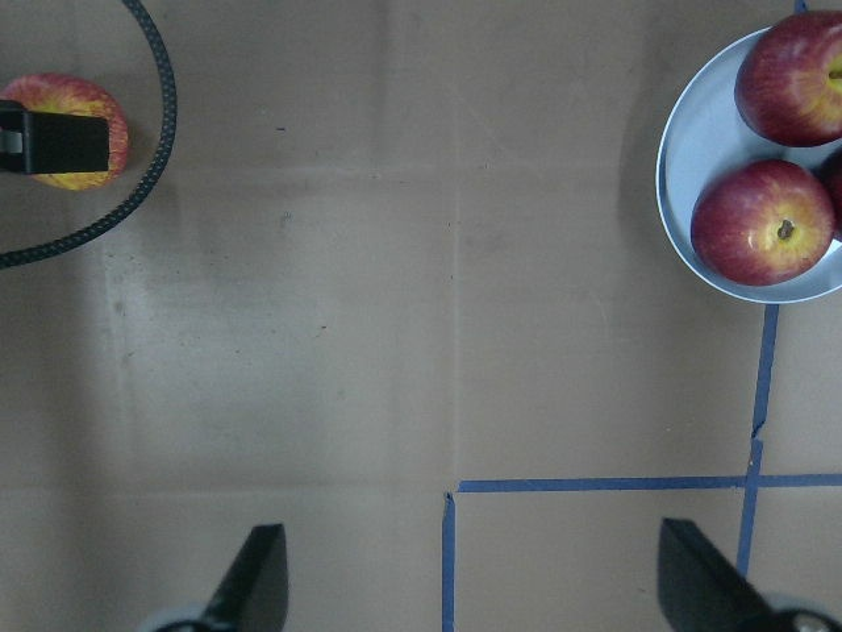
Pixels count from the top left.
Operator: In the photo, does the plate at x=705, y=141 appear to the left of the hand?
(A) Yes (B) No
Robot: B
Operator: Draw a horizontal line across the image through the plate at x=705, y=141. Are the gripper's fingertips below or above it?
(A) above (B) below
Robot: B
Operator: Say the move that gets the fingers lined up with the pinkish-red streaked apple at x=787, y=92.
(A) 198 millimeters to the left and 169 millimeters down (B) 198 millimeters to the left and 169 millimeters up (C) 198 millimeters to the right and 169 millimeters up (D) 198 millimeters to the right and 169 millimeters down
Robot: C
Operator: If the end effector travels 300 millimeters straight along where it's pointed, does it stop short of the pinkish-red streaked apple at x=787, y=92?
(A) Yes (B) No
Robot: B
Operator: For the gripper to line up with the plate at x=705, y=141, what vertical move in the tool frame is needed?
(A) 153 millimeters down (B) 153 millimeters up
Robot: B
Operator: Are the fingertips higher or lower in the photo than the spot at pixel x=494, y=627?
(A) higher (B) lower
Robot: A
